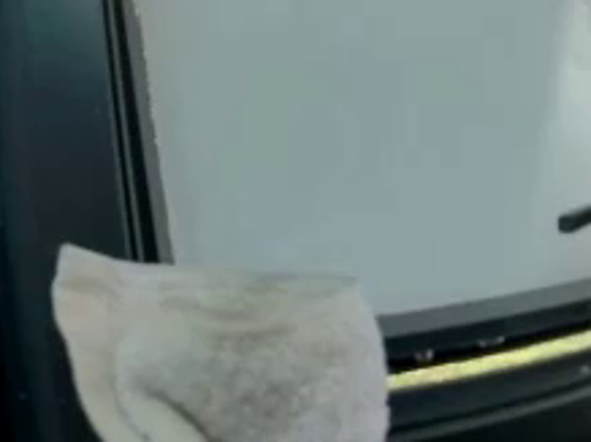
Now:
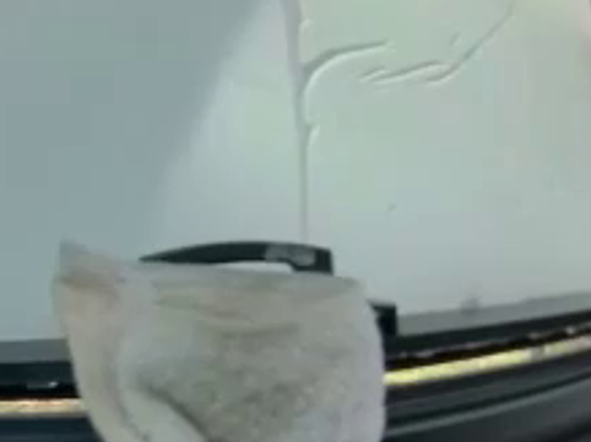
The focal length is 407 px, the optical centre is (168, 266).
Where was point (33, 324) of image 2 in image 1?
[467, 285]
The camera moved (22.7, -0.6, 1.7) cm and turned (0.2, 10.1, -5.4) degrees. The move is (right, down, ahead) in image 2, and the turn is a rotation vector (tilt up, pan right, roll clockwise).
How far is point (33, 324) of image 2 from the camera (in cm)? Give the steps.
In image 1: (467, 285)
Lens distortion: too large to triangulate
Depth ~ 23.9 cm
